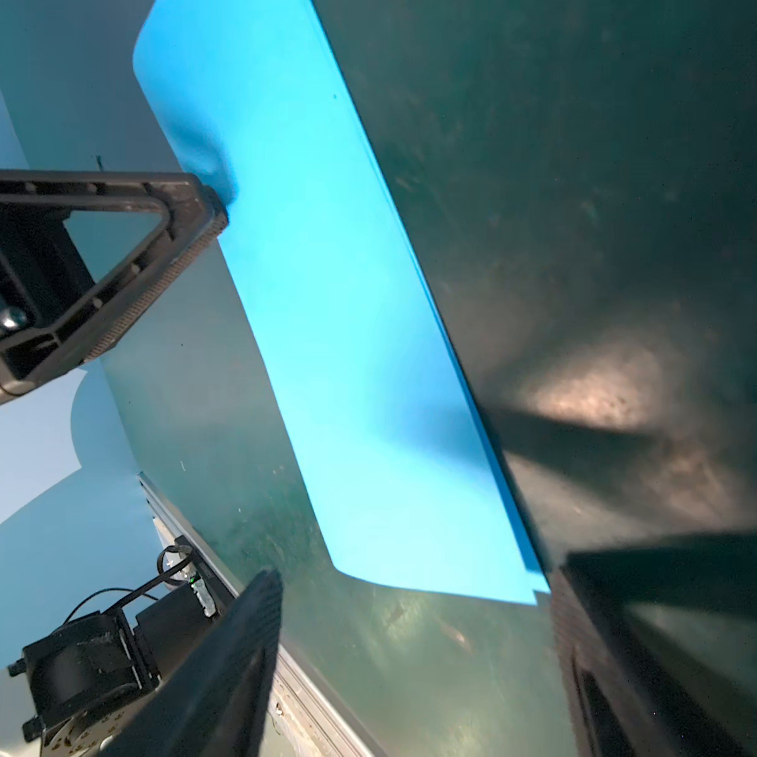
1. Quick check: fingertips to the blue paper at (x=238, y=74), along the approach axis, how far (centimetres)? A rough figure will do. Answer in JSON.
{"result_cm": 9}
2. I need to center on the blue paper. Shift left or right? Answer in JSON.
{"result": "left"}
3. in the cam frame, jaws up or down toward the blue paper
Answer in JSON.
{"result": "up"}
